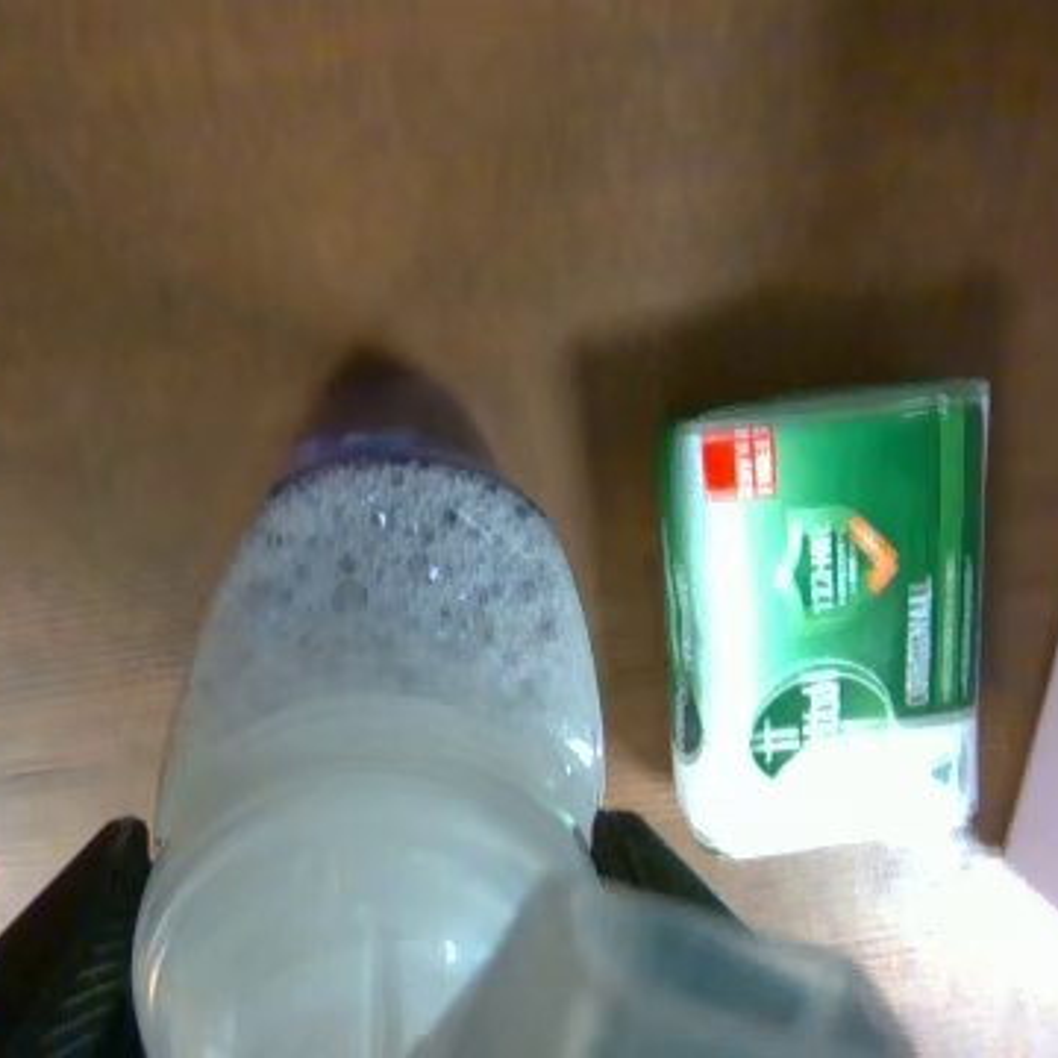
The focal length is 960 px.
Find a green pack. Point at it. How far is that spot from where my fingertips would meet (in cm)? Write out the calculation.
Where the fingertips would meet: pixel (379, 869), depth: about 9.5 cm
Green pack: pixel (824, 486), depth: about 16.9 cm
Forward = object depth - fingertip depth = 16.9 - 9.5 = 7.4 cm
Right of the fingertips: about 7.8 cm
Down from the fingertips: about -4.2 cm
Distance = sqrt(forward^2 + right^2 + down^2) = sqrt(7.4^2 + 7.8^2 + (-4.2)^2) = 11.5 cm
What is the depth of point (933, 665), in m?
0.18
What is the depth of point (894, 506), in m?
0.17
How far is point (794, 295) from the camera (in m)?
0.19
